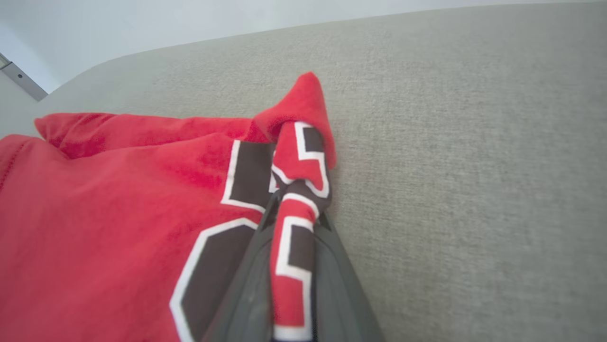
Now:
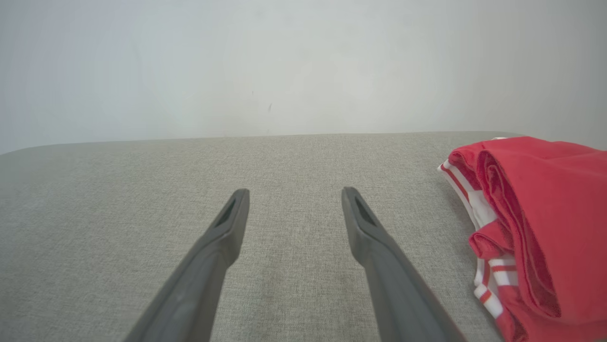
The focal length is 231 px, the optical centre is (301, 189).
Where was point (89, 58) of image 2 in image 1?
out of view
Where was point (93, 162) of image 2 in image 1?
[167, 60]
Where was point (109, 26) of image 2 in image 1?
out of view
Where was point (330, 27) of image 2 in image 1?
out of view
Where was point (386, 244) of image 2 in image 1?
on the gripper
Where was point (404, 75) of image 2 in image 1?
out of view
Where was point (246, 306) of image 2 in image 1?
[427, 260]
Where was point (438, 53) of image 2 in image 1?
out of view
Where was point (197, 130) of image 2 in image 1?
[273, 29]
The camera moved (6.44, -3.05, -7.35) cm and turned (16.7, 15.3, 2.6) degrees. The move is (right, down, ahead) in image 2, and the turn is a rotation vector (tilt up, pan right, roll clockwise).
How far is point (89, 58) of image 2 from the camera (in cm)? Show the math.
Same point in image 1: out of view, so can't triangulate
Depth ≈ 50.0 cm
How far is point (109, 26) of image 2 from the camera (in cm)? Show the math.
Same point in image 1: out of view, so can't triangulate
Depth ≈ 46.4 cm
